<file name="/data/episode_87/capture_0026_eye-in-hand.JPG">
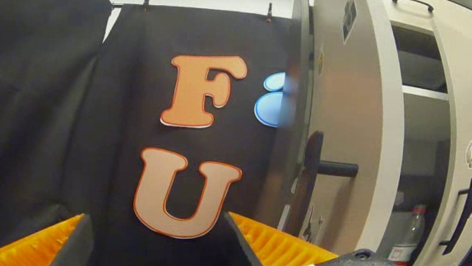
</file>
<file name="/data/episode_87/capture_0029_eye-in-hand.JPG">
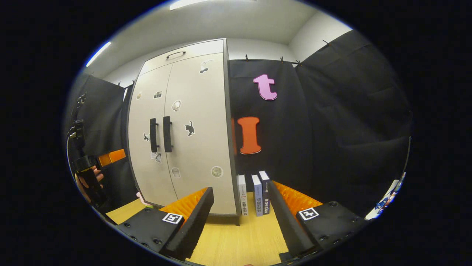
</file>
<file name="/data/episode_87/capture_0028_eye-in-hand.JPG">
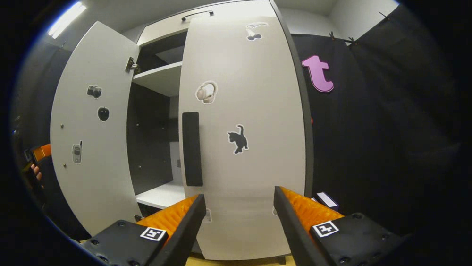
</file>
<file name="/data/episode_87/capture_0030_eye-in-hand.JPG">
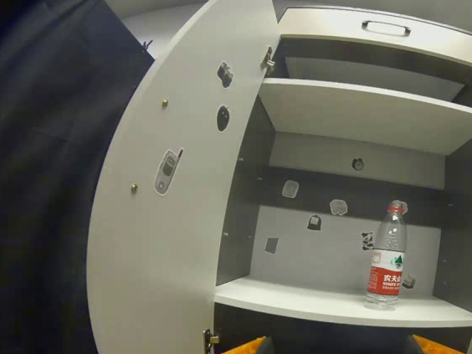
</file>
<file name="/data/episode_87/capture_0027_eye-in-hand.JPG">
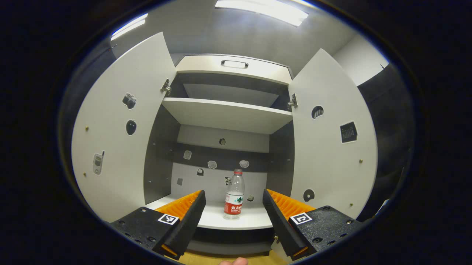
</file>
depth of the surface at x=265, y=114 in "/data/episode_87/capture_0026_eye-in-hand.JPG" 0.847 m
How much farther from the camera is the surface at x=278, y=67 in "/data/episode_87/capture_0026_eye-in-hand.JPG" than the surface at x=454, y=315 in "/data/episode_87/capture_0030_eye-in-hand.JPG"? 0.616 m
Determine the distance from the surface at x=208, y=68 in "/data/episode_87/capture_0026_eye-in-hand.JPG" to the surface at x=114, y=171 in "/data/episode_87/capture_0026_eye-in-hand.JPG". 0.516 m
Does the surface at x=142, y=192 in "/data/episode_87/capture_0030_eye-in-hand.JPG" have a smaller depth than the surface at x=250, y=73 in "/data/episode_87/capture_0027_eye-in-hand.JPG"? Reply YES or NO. YES
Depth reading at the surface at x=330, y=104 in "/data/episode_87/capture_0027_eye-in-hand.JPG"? 0.195 m
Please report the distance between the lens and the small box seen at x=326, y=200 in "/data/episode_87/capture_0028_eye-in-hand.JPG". 0.450 m
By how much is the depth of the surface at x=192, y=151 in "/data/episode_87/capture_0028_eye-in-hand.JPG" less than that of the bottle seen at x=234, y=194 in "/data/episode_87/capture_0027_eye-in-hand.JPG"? 0.087 m
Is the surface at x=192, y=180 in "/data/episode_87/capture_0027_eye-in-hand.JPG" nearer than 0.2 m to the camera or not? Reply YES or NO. NO
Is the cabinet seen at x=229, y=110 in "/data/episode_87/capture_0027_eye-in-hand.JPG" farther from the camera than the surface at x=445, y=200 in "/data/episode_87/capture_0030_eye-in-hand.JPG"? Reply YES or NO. NO
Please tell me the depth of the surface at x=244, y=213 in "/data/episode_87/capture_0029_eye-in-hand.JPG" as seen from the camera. 0.554 m
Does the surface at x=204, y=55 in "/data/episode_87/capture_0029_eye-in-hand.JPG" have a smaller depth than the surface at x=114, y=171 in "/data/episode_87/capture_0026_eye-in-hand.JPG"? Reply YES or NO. YES
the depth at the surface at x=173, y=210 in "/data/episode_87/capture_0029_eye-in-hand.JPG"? 0.080 m
